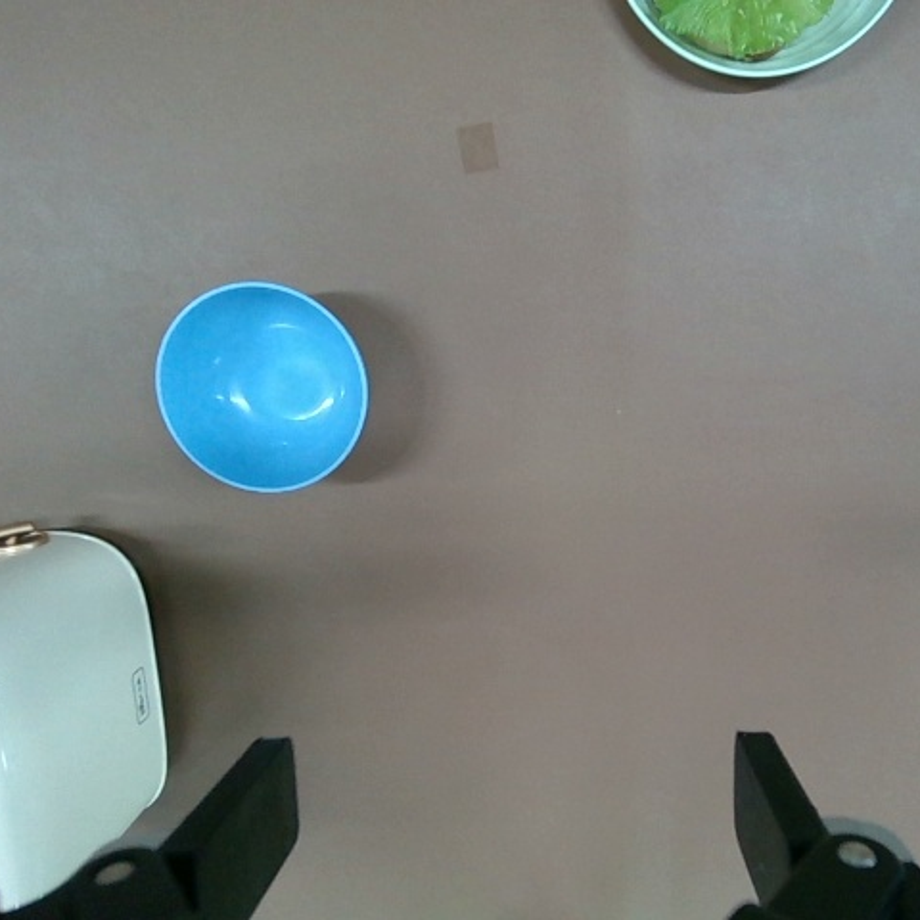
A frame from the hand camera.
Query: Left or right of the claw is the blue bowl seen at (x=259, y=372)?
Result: Left
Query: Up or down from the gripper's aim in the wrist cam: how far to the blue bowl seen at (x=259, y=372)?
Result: 9.7cm up
